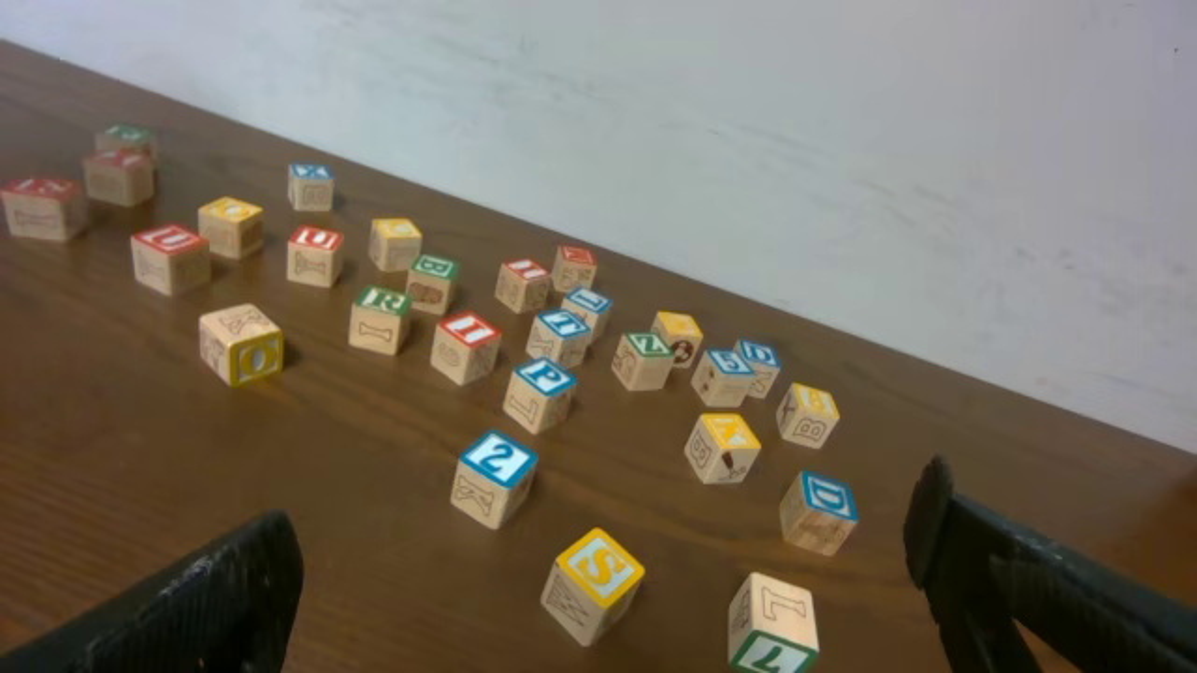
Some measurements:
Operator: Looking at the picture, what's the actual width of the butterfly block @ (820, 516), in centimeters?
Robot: 4.0 cm.
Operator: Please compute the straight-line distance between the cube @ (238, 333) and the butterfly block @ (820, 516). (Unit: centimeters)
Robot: 32.7 cm.
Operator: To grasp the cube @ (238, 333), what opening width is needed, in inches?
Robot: 1.7 in.
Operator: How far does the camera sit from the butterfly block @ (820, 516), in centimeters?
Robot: 33.2 cm.
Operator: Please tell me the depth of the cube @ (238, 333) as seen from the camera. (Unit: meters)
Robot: 0.317 m.
